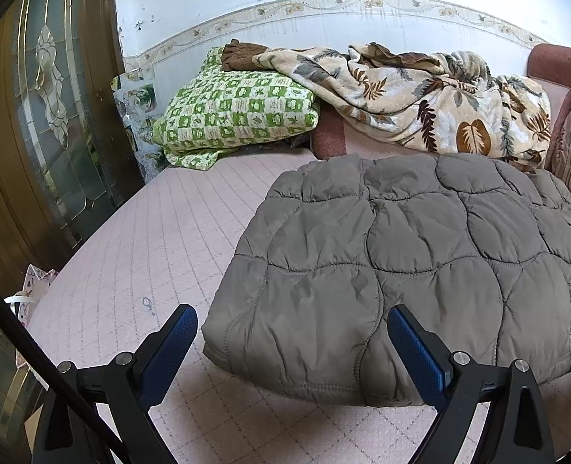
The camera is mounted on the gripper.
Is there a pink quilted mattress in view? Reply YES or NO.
YES.
